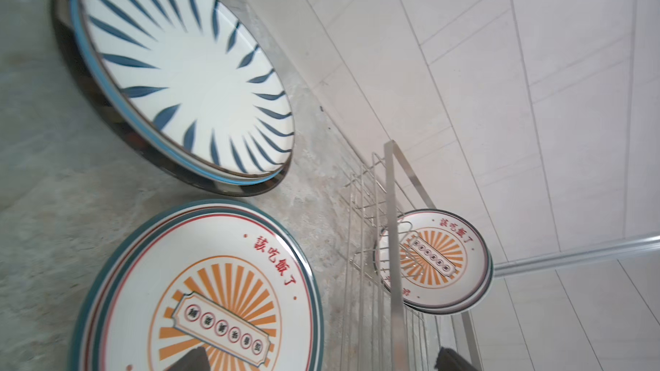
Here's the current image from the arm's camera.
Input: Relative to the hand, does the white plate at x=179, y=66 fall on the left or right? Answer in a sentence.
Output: To center on the white plate at x=179, y=66, the arm must translate left.
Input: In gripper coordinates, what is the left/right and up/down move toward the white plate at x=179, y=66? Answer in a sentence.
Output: The alignment correction needed for the white plate at x=179, y=66 in the gripper's frame is 12.6 centimeters left and 10.8 centimeters up.
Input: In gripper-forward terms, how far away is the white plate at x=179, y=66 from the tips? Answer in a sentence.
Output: Ignoring sideways offset, the white plate at x=179, y=66 is ahead of the fingertips along the gripper's axis by 19.9 centimeters.
